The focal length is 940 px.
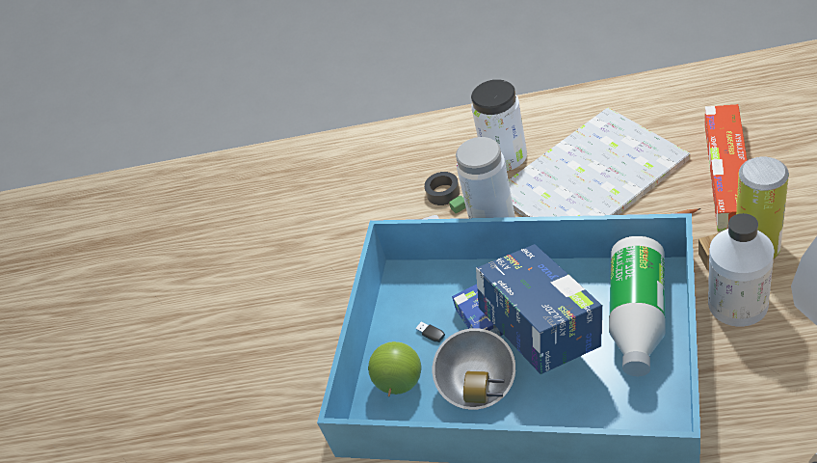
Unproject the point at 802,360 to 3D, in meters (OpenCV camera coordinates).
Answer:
(0.434, 0.142, 1.036)

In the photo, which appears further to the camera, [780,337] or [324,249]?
[324,249]

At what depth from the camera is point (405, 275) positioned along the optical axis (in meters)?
1.239

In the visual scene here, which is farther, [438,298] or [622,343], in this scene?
[438,298]

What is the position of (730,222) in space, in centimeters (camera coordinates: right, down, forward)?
(34.6, -1.0, 100.9)

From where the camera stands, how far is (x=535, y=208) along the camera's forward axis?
4.131 ft

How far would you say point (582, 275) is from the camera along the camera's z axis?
1.176 meters

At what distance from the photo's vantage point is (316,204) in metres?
1.373

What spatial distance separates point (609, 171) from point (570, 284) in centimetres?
28.2

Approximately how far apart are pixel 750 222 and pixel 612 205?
0.251 m

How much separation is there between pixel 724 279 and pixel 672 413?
157mm

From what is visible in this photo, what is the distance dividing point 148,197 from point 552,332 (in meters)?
0.744

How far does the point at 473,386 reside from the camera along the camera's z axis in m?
1.059

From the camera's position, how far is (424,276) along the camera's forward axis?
1231mm

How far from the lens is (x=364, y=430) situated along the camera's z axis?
1.020 metres

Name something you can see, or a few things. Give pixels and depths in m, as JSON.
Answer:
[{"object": "box", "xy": [540, 308], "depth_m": 1.023}]

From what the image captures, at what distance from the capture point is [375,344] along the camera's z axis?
3.845 ft
